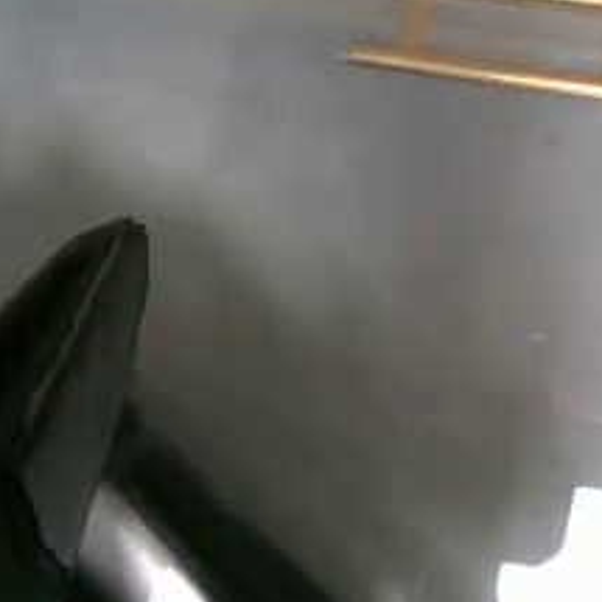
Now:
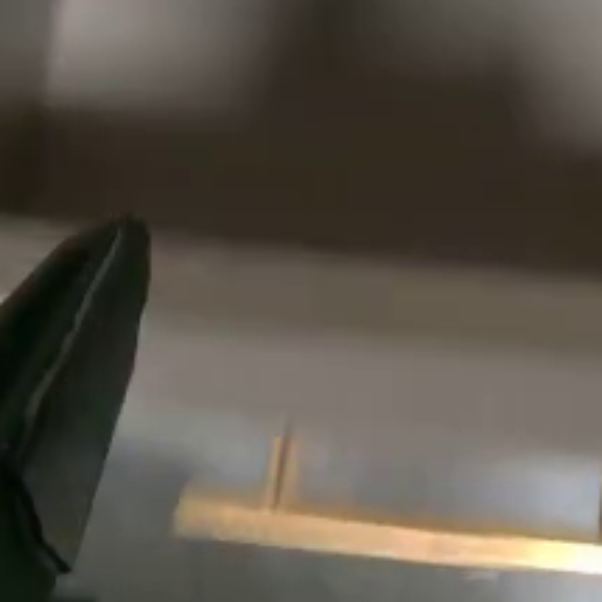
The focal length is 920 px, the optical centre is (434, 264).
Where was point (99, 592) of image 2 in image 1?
hidden
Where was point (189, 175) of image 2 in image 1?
out of view
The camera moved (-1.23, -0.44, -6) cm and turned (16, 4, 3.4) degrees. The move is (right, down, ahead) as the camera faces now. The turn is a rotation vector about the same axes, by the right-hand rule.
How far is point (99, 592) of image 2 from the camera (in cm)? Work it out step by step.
Match in image 1: hidden, so can't triangulate
Depth by eye ≈ 34.0 cm
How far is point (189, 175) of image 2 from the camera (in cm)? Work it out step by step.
Match in image 1: out of view, so can't triangulate
Depth by eye ≈ 35.8 cm
